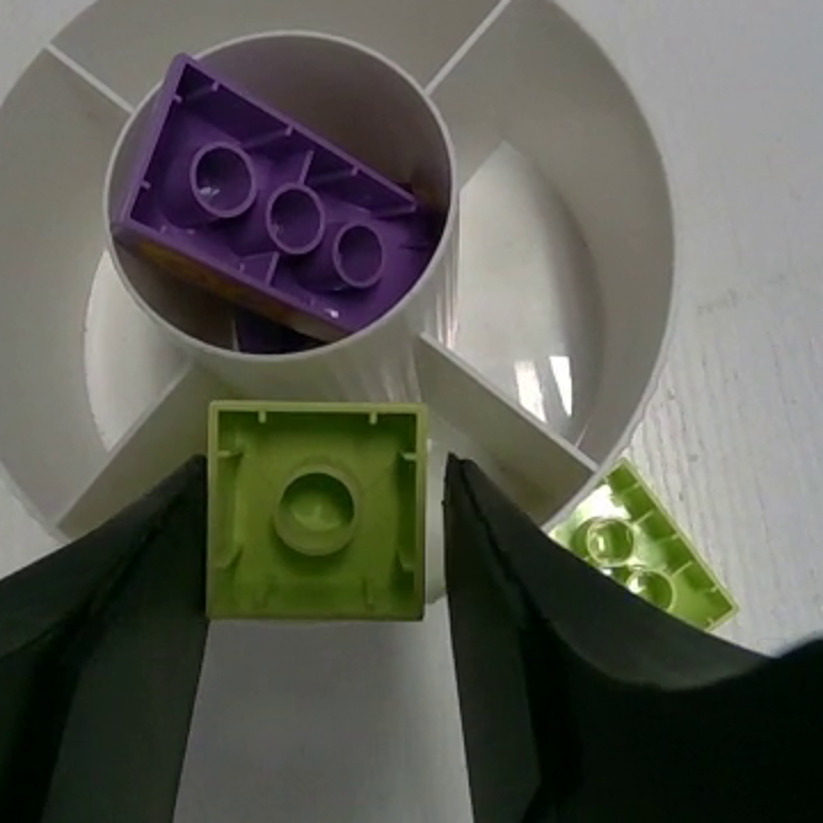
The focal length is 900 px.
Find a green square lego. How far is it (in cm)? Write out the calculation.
Position in the image: (314, 481)
Edge pixels: (209, 510), (424, 510)
Size in the image = 424 - 209 = 215 px
Actual size ~ 3.3 cm
Distance = focal length * actual size / size in the image = 900 * 3.3 / 215 = 13.8 cm
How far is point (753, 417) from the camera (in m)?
0.256
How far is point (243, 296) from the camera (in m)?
0.165
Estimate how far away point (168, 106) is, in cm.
14.9
